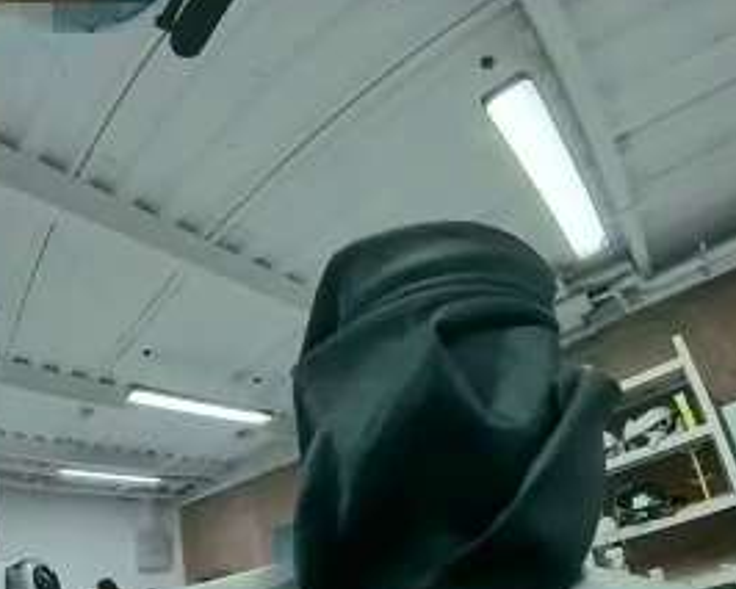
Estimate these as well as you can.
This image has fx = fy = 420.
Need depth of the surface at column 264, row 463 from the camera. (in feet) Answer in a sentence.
The surface at column 264, row 463 sits 17.6 ft from the camera.
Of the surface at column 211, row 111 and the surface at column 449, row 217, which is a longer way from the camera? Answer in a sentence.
Comparing the surface at column 449, row 217 and the surface at column 211, row 111, the more distant object is the surface at column 449, row 217.
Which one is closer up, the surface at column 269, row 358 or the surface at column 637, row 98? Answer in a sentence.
The nearer to the camera, of the surface at column 269, row 358 and the surface at column 637, row 98, is the surface at column 637, row 98.
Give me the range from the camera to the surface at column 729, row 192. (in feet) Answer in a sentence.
In camera coordinates, the surface at column 729, row 192 has a depth of 7.6 ft.
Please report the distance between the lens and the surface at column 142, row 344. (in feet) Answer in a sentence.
The surface at column 142, row 344 sits 10.2 ft from the camera.
